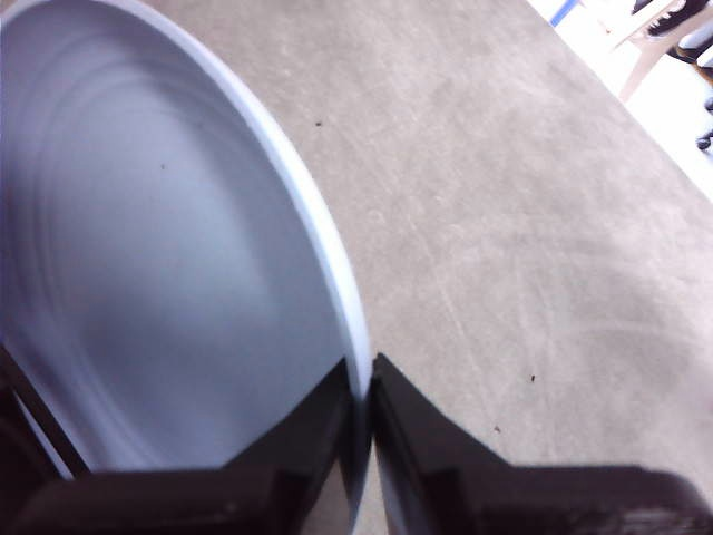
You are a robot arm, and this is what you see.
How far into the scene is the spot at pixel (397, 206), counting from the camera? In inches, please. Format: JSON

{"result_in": 14.9}

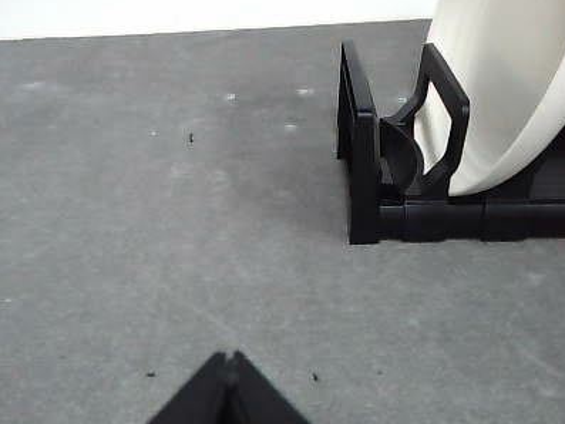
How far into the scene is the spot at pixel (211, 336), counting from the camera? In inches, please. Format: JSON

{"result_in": 11.8}

